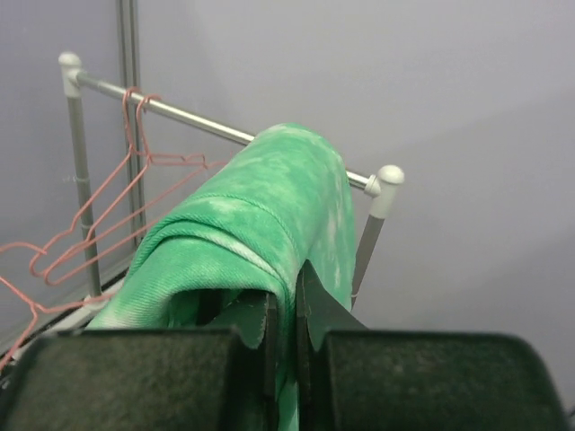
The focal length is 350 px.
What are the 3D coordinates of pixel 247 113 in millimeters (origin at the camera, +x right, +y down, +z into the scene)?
(-96, -232, 772)

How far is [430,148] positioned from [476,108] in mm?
100

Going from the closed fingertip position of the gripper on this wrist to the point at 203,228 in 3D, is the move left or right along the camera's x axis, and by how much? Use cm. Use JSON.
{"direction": "left", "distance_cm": 2.3}

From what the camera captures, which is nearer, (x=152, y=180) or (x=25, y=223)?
(x=25, y=223)

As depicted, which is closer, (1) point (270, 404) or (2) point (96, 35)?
(1) point (270, 404)

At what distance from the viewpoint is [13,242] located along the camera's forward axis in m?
0.74

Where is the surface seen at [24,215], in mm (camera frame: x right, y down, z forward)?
(-569, -7, 743)

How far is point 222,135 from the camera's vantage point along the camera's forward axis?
18.96 inches

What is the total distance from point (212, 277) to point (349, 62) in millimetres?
644

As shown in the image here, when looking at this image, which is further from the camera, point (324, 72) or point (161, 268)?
point (324, 72)

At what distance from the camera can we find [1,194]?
26.85 inches

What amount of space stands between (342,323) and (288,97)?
697 mm

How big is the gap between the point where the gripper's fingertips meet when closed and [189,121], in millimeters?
404

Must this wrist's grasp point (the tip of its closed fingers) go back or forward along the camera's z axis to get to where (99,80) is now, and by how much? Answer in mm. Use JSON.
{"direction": "forward", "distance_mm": 378}

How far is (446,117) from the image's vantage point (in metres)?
0.62

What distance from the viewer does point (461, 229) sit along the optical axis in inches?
27.41

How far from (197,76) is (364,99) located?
0.38 metres

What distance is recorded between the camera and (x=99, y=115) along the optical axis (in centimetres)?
81.4

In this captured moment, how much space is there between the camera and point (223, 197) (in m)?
0.11

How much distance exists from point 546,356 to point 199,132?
0.92 meters

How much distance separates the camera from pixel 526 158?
60.2 centimetres

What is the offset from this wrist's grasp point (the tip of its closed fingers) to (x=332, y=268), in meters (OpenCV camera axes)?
(0.022, 0.004, 0.019)

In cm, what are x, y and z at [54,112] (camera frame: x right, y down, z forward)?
(-48.8, -22.0, 71.7)

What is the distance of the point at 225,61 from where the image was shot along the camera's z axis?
0.74 meters

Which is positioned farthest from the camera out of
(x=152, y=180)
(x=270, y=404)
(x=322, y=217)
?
(x=152, y=180)

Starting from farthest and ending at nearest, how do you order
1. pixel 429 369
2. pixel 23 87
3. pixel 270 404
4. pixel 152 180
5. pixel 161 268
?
pixel 152 180
pixel 23 87
pixel 161 268
pixel 270 404
pixel 429 369

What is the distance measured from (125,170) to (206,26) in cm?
44.7
